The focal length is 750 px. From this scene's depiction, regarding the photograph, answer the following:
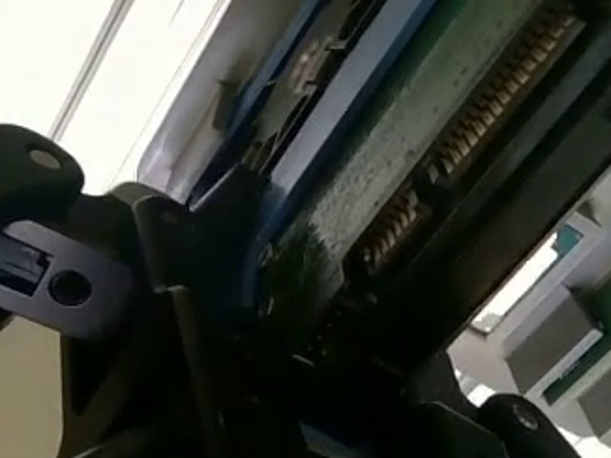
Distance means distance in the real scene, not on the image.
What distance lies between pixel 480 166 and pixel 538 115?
0.010 m

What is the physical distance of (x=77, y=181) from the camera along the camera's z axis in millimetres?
115

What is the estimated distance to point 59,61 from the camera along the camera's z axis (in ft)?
0.771

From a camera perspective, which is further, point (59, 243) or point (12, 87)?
point (12, 87)

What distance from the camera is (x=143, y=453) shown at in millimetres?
79

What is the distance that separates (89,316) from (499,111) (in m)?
0.066

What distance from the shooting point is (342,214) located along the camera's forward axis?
119mm

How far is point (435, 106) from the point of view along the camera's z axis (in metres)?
0.110

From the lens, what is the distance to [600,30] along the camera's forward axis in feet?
0.321

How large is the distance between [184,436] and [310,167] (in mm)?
63

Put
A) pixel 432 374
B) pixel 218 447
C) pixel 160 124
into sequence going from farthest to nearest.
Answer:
pixel 160 124 → pixel 432 374 → pixel 218 447

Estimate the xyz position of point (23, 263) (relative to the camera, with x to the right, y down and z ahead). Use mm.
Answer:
(-40, 5, 104)

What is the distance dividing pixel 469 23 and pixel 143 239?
58 millimetres

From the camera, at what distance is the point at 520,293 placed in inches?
10.41

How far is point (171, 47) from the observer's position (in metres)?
0.232

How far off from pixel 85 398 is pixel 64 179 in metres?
0.033

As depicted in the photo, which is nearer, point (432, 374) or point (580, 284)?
point (432, 374)

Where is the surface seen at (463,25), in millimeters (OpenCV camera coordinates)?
(23, -30, 111)

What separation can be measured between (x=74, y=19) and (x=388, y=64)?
0.458ft

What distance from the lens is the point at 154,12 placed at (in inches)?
8.92

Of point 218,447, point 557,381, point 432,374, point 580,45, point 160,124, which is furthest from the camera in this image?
point 557,381

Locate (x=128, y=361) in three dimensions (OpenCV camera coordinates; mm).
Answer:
(-24, 18, 100)

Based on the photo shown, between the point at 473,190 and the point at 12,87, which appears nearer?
the point at 473,190
